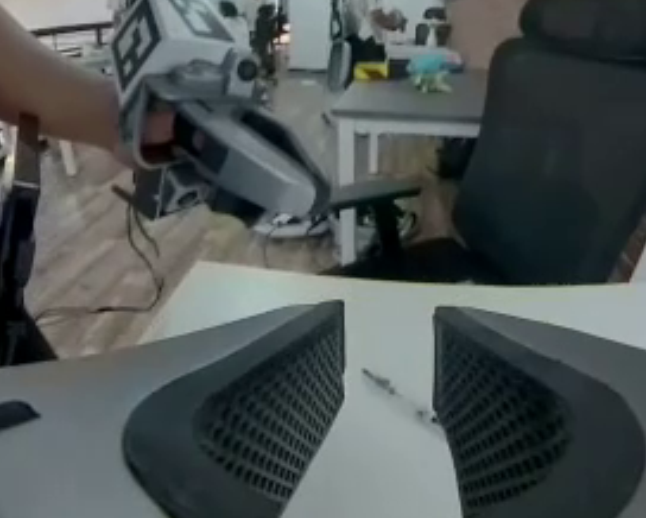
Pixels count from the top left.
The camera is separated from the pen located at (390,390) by 30 cm.
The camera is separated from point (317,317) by 11 cm.
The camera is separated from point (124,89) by 21 cm.
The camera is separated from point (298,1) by 391 cm.
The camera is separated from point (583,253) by 61 cm.
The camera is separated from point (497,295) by 37 cm.
